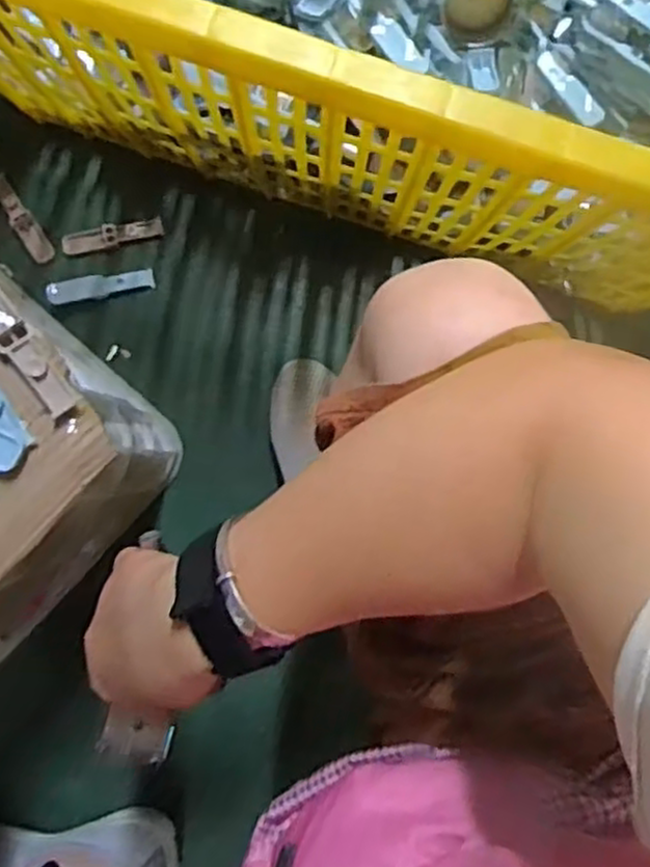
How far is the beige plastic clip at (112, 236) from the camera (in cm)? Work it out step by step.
Endpoints: (61, 249), (162, 223)
Physical span ≈ 10.6 cm
Span in the image = √((162 - 61)² + (249 - 223)²) = 104 px
Focal length ≈ 760 px
Distance = focal length · physical span / span in the image = 760 · 10.6 / 104 = 77.5 cm
